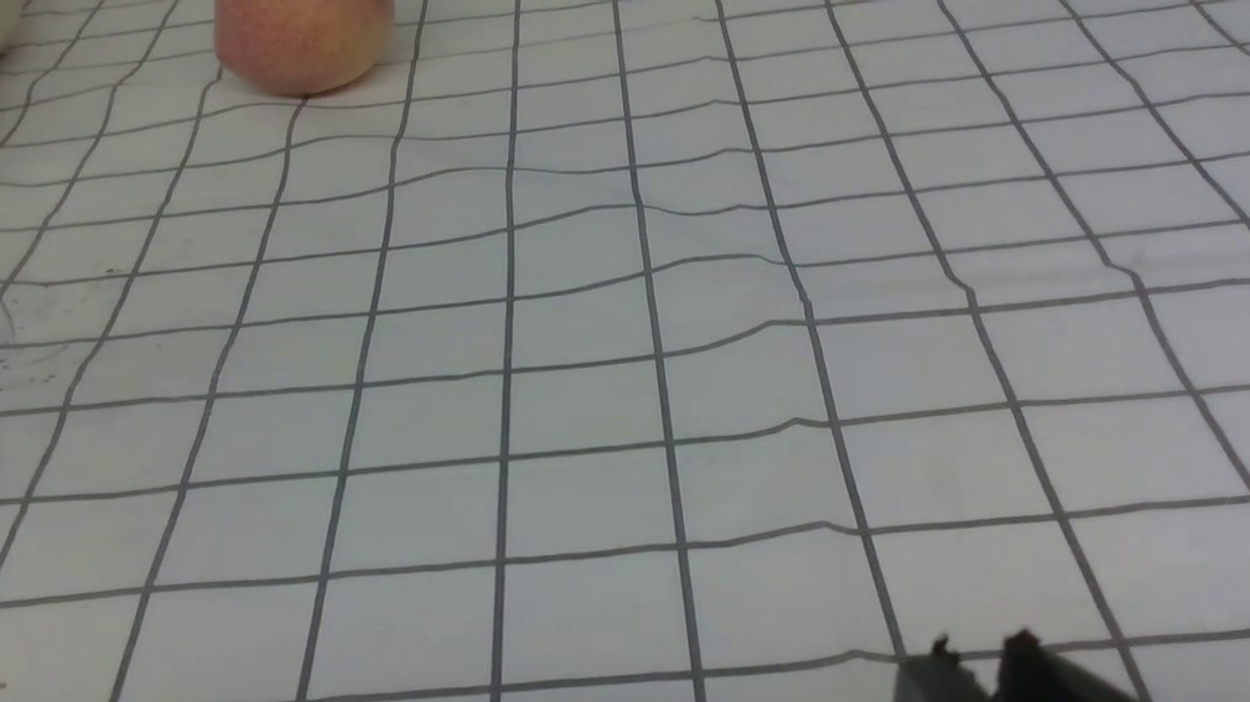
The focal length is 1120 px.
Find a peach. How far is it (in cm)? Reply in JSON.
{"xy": [300, 47], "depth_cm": 48.0}
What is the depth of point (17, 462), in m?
0.35
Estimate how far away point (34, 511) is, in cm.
33.6
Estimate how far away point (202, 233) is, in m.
0.44
